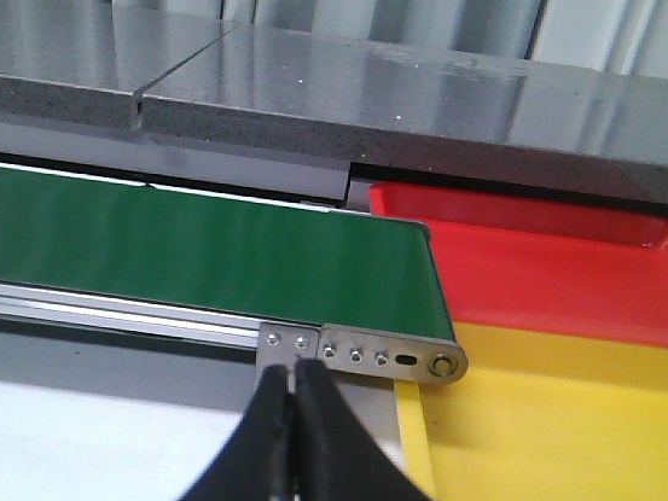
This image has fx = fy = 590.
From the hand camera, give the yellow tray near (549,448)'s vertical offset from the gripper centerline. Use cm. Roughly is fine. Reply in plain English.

To line the gripper up with the yellow tray in its own frame, it must move 16 cm down.

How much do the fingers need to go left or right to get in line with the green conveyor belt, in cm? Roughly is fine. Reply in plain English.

Laterally, the green conveyor belt lies away from the gripper tips by 18 cm left.

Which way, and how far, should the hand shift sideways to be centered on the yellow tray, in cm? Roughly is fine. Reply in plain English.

The left/right gap between the gripper fingers and the yellow tray measures 15 cm right.

